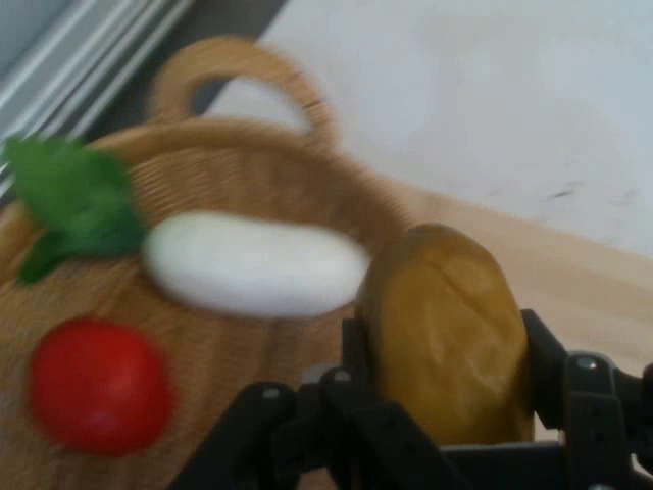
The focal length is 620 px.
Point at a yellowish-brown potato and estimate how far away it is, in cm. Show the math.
Position in the image: (447, 332)
Endpoints: (370, 341), (525, 328)
Apparent size = √((525 − 370)² + (341 − 328)²) = 156 px
Actual size ≈ 4.0 cm
Depth = focal length × actual size ÷ apparent size = 620 × 4.0 ÷ 156 = 15.9 cm
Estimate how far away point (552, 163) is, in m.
0.424
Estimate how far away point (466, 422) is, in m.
0.147
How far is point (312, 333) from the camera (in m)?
0.380
